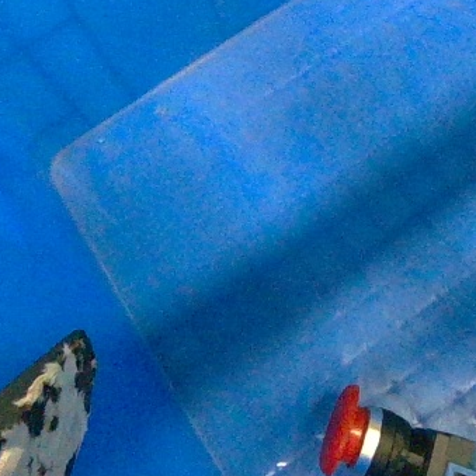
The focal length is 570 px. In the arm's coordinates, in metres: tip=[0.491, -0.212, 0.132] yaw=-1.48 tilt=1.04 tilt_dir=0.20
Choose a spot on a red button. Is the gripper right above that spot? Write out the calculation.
Red button: at (348, 420)
Going straight down, the gripper lands at: (377, 447)
Gap right in the image ≈ -0.010 m
Gap up in the image ≈ 0.010 m
Image right, in the arm's axes = (cos(yaw), sin(yaw)) = (cos(-1.48), sin(-1.48)) = (0.091, -0.996)
Image up, in the arm's axes = (-sin(yaw), cos(yaw)) = (0.996, 0.091)
Move = gap right * image right + gap up * image up = -0.010 * (0.091, -0.996) + 0.010 * (0.996, 0.091) = (0.009, 0.011) m
New position = tip + move = (0.491, -0.212) + (0.009, 0.011) = (0.500, -0.201) m
Distance to move = sqrt(0.009^2 + 0.011^2) = 0.014 m
Lined up (within 0.02 m)? 0.014 < 0.02, so yes
